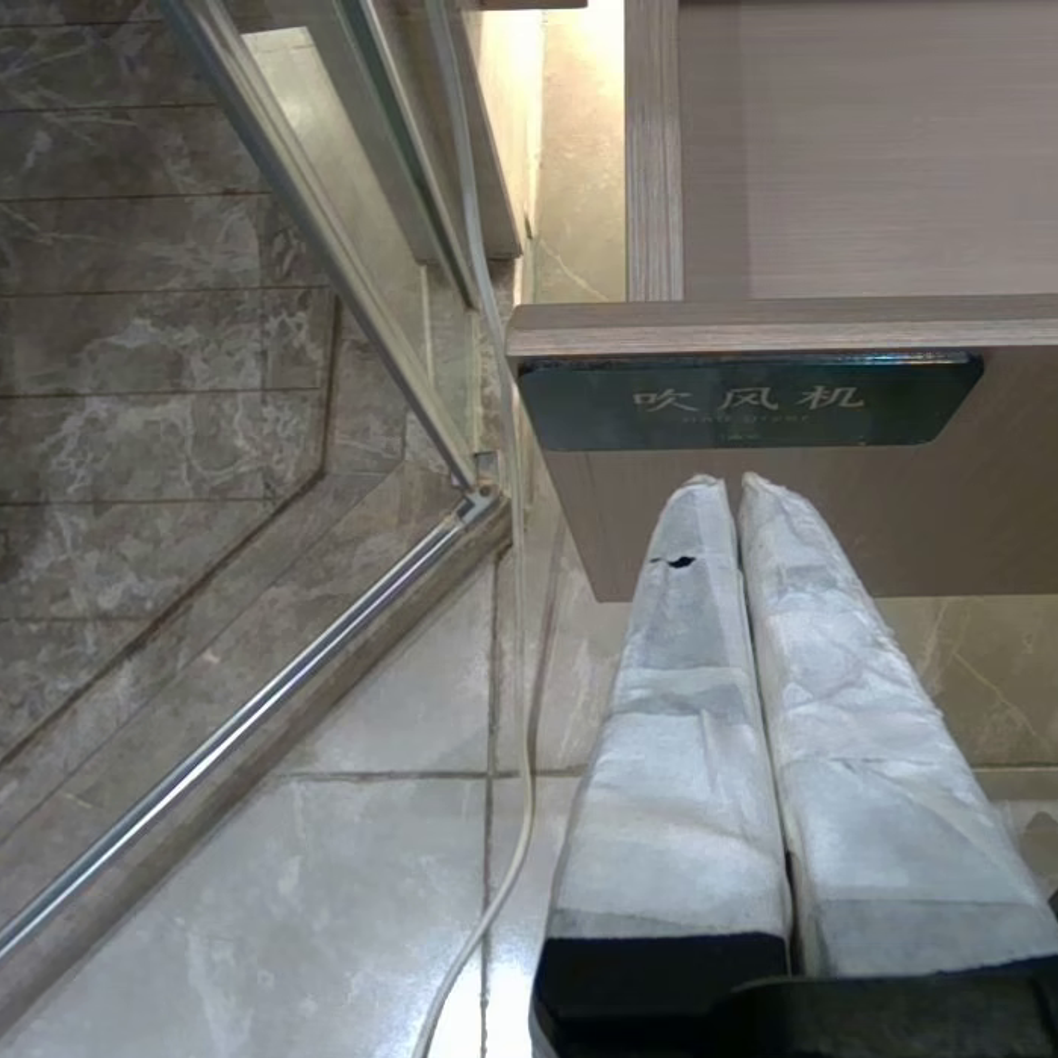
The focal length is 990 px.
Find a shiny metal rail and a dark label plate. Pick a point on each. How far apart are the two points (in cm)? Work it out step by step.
Shiny metal rail: pixel (480, 501), depth ≈ 58.9 cm
Dark label plate: pixel (641, 403), depth ≈ 21.8 cm
Gap in the image plane ≈ 9.5 cm
Depth gap = 58.9 − 21.8 = 37.1 cm
Distance = √(gap in the image plane² + depth gap²) = √(9.5² + 37.1²) = 38.3 cm
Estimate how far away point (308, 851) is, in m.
0.571
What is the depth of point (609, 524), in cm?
27.8
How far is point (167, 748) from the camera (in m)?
0.556
